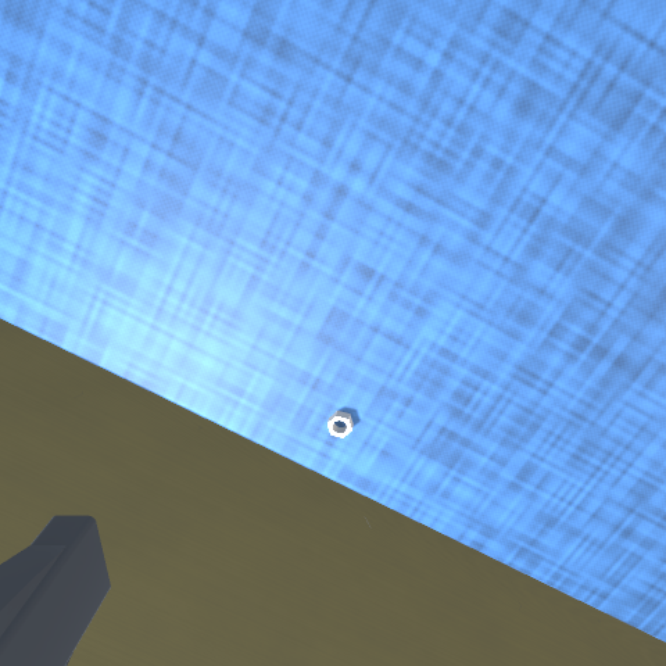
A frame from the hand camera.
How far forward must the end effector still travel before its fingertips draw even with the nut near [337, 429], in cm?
around 15.8 cm

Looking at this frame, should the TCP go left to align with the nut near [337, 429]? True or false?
true

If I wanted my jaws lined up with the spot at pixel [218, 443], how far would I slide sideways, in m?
0.153 m left

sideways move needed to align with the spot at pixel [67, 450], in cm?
22.9 cm left

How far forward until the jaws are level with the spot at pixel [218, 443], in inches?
around 14.1 in

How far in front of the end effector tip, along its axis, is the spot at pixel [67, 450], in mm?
around 280 mm

